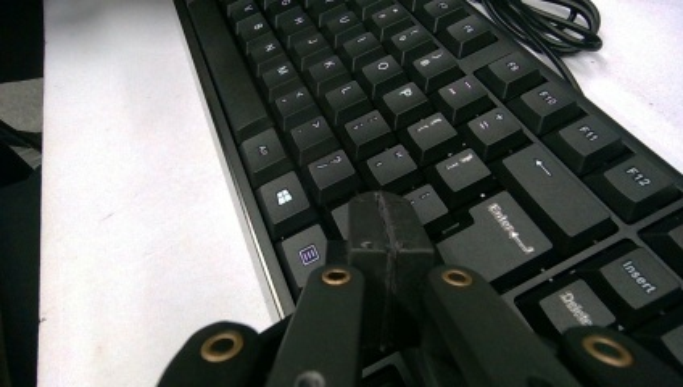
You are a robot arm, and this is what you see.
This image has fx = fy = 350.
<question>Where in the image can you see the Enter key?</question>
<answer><503, 234></answer>
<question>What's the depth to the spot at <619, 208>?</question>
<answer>Depth: 10.3 cm.</answer>
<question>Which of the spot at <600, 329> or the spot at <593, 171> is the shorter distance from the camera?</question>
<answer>The nearer one is the spot at <600, 329>.</answer>
